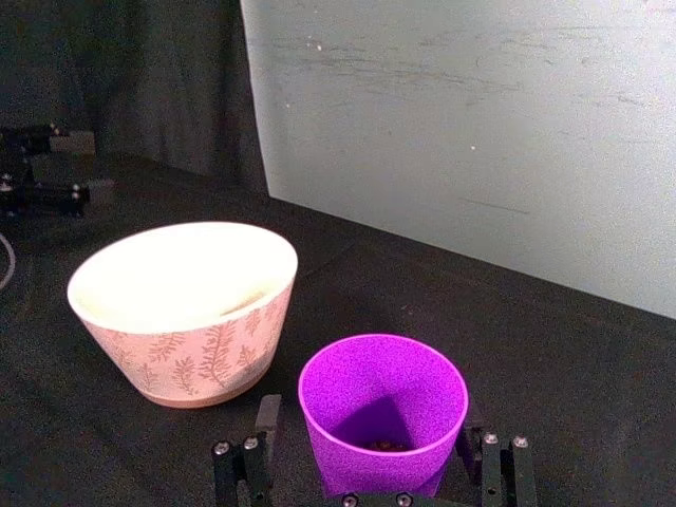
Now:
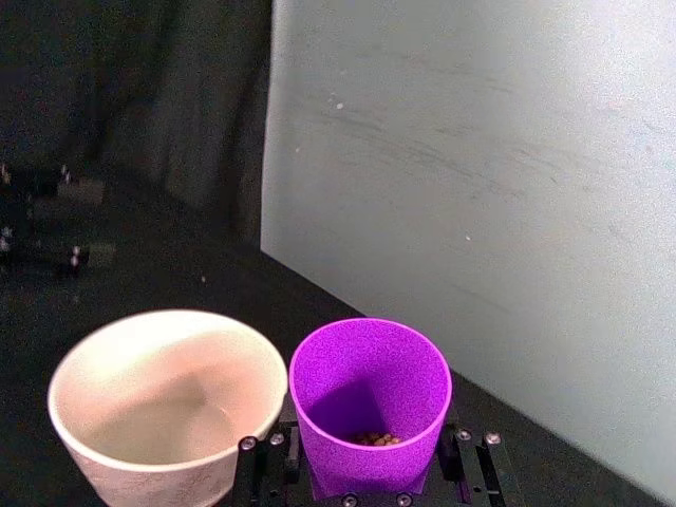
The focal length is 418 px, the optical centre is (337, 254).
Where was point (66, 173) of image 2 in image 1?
[54, 128]
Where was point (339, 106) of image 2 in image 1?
[318, 48]
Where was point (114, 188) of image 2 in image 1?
[116, 171]
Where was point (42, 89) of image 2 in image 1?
[29, 90]
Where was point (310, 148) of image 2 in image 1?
[299, 99]
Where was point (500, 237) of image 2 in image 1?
[505, 137]
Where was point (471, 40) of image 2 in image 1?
out of view
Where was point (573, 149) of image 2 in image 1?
[563, 23]
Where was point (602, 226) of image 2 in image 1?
[609, 97]
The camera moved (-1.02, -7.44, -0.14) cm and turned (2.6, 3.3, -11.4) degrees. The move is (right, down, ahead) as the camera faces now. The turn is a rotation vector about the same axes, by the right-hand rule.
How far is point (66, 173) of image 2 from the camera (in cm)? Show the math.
Match in image 1: (54, 128)
Lens distortion: small
Corrected for the turn = (54, 128) rotated by (-2.6, -3.3, 11.4) degrees = (52, 87)
Parallax in y = 87 - 173 = -86 px
Pixels from centre = 87 - 254 = -167 px
Depth = (focal length × move down - pixels from centre × move ahead) / parallax = (418 × (-7.44) - (-167) × (-0.14)) / (-86) = (-3109.92 - 23.38) / (-86) = -3133.3 / (-86) = 36.4 cm
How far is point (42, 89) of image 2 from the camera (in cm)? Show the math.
Match in image 1: (29, 90)
Lens distortion: small
Corrected for the turn = (29, 90) rotated by (-2.6, -3.3, 11.4) degrees = (35, 44)
Parallax in y = 44 - 89 = -45 px
Pixels from centre = 44 - 254 = -210 px
Depth = (focal length × move down - pixels from centre × move ahead) / parallax = (418 × (-7.44) - (-210) × (-0.14)) / (-45) = (-3109.92 - 29.4) / (-45) = -3139.32 / (-45) = 69.8 cm
